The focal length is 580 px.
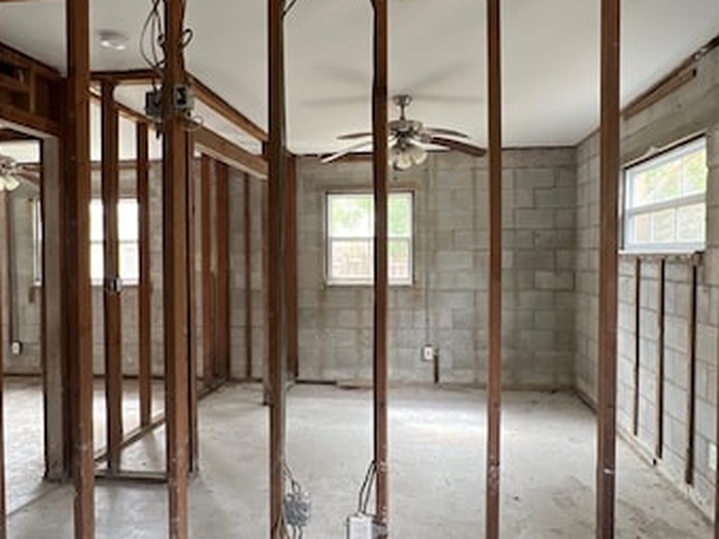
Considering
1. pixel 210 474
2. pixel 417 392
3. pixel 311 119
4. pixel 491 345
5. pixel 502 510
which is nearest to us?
pixel 491 345

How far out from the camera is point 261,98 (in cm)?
382

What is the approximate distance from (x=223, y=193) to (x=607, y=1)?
4.59 meters

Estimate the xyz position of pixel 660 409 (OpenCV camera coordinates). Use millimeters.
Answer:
(1808, 838, 3470)

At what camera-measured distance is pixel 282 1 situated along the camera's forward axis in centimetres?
209

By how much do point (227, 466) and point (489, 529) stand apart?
211 cm

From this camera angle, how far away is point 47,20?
2.58 metres

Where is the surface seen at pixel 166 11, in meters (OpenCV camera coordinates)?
(-0.71, -0.94, 2.14)

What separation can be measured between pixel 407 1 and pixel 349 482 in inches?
99.1

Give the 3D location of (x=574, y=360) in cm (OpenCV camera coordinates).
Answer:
(204, 87, 552)

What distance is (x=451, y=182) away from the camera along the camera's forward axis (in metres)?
5.68

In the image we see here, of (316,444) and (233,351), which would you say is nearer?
(316,444)

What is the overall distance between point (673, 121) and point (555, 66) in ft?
2.65

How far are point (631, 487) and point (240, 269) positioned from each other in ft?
13.5

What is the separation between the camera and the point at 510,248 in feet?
18.3

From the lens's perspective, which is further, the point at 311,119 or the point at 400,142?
the point at 311,119

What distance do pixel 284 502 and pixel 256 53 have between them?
2.17 meters

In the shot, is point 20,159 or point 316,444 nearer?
point 316,444

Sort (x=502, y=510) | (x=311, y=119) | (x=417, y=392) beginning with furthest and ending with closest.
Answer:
(x=417, y=392)
(x=311, y=119)
(x=502, y=510)

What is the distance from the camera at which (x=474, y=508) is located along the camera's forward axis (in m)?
2.96

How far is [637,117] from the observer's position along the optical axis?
3.87 m

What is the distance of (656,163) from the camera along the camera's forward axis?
12.2 feet

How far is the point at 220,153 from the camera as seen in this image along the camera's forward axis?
3678 millimetres
